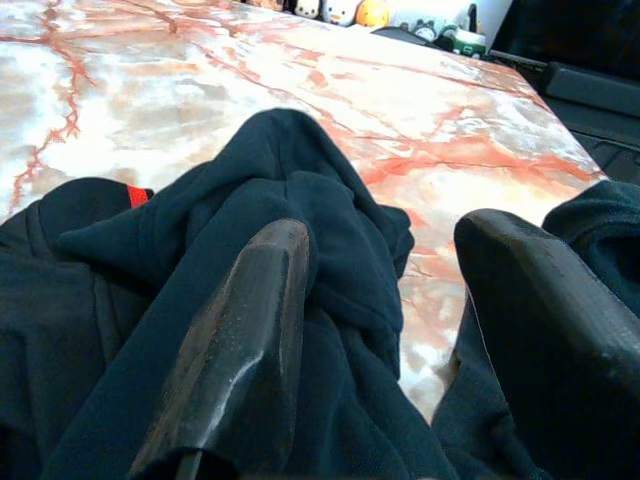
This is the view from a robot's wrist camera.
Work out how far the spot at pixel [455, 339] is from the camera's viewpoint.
Roughly 218 millimeters.
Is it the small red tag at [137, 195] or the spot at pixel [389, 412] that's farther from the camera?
The small red tag at [137, 195] is farther.
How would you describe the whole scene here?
Dark, rumpled fabric is spread over a surface with a white and reddish-orange marble pattern, with two dark gripper fingers in the foreground. Along the far edge there are several small round figures with faces, including a yellow-orange one. Some black equipment sits at the upper right.
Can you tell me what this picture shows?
A robot gripper's two dark fingers are reaching over dark, crumpled clothing on a marble-patterned surface.
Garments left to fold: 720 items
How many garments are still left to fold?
720 items.
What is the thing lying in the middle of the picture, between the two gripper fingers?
It is a crumpled piece of dark fabric that looks like clothing.
